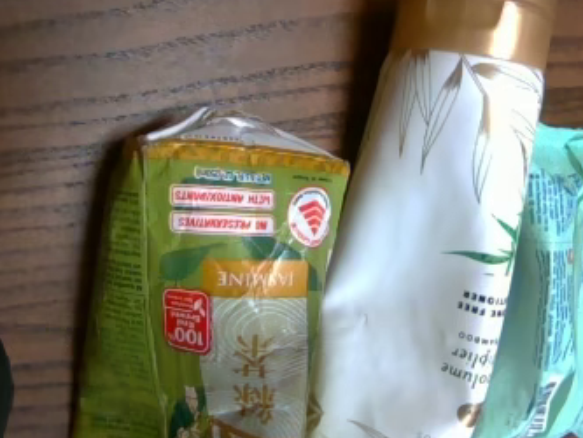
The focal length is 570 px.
What's the straight-line gap from fingertip to the green packet located at x=230, y=191?
4.9 centimeters

